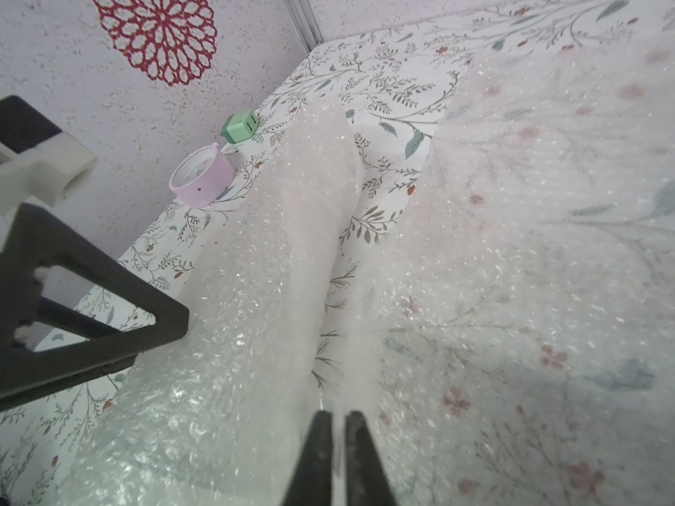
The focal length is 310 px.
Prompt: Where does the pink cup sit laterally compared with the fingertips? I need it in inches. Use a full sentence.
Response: The sideways correction needed to align the end effector with the pink cup is 7.2 inches left.

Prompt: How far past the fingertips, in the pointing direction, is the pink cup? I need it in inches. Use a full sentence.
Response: The pink cup lies ahead of the gripper tips, along the gripper axis, by 13.2 inches.

